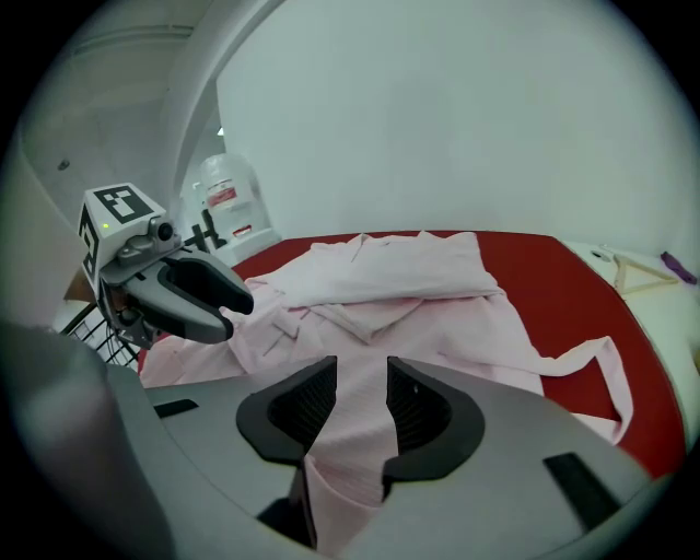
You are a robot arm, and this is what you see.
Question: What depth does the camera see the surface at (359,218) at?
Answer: 61.5cm.

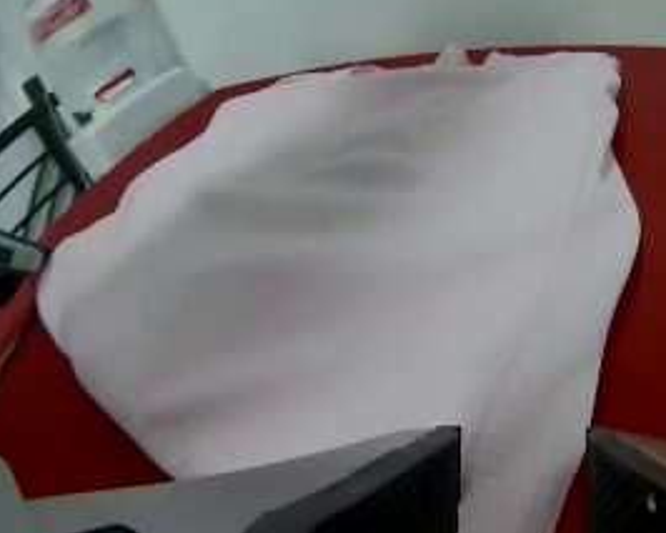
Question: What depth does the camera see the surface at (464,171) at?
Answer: 23.2cm.

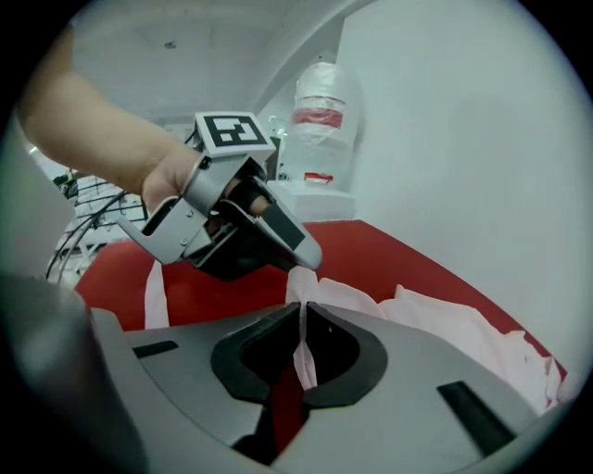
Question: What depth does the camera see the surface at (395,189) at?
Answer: 40.8cm.

